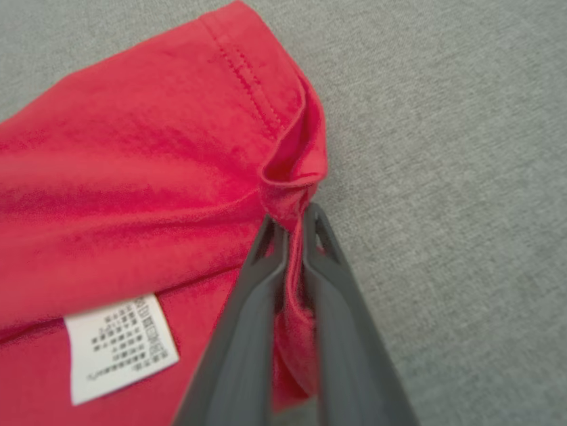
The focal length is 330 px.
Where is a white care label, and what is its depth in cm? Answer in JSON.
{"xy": [120, 347], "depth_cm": 9.3}
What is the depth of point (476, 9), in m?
0.140
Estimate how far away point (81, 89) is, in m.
0.129
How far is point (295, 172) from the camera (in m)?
0.104
